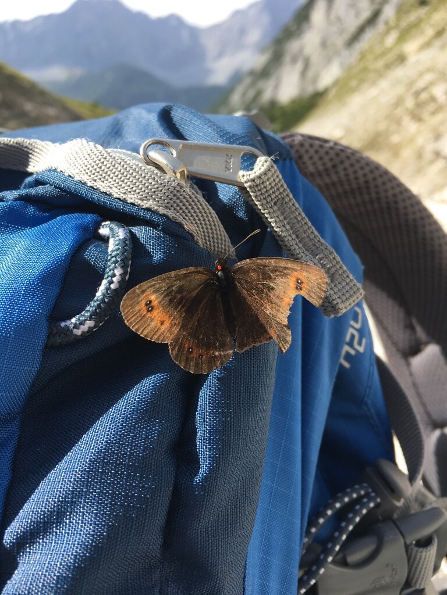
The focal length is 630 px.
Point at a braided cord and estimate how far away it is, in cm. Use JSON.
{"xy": [103, 291], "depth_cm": 12.6}
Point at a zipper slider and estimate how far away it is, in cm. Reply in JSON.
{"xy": [198, 160], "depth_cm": 14.0}
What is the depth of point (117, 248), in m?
0.129
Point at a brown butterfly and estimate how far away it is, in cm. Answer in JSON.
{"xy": [221, 307], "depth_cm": 13.2}
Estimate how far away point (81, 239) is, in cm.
13.3
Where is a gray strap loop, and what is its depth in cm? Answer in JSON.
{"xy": [298, 234], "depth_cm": 14.1}
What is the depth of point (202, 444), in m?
0.124
